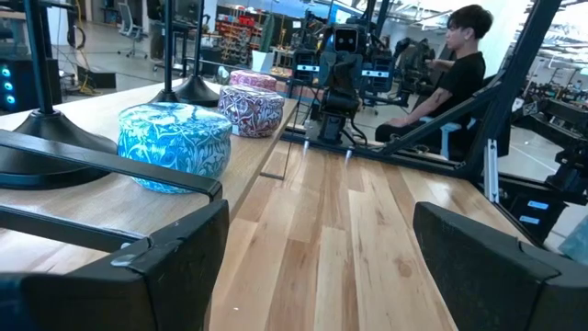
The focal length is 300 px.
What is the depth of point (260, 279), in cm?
32.8
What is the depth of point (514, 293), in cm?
6.4
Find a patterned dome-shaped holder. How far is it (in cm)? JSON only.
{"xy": [175, 136], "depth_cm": 16.3}
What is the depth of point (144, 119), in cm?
16.8
